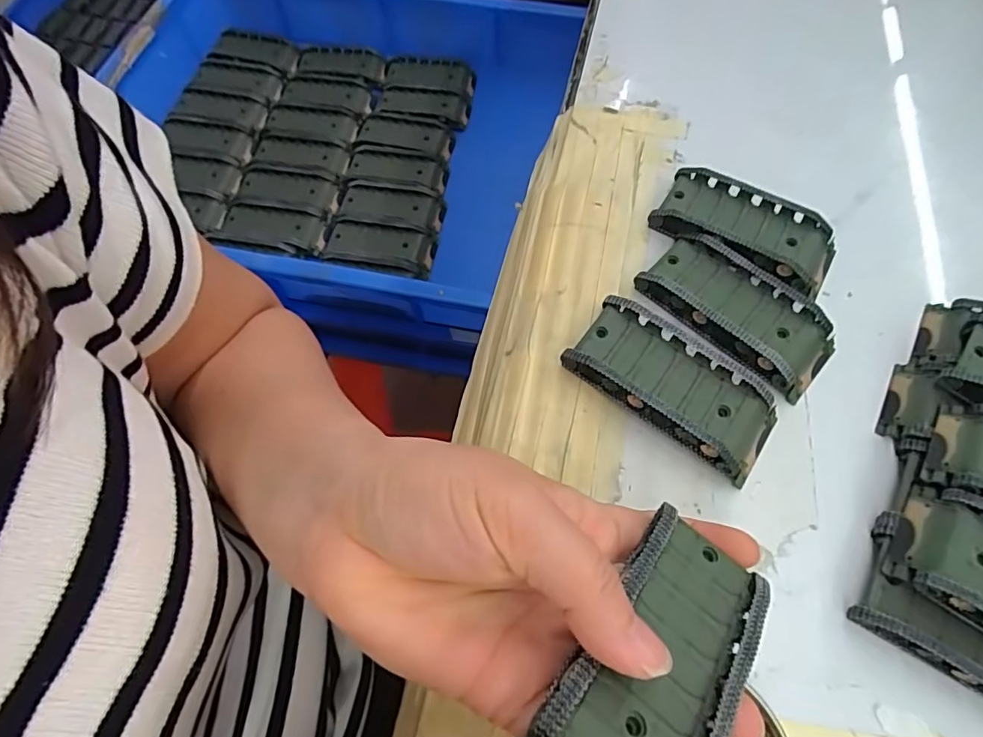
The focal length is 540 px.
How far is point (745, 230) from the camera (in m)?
0.289
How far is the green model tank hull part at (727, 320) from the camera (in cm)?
27.4
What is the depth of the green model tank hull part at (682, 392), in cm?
25.1
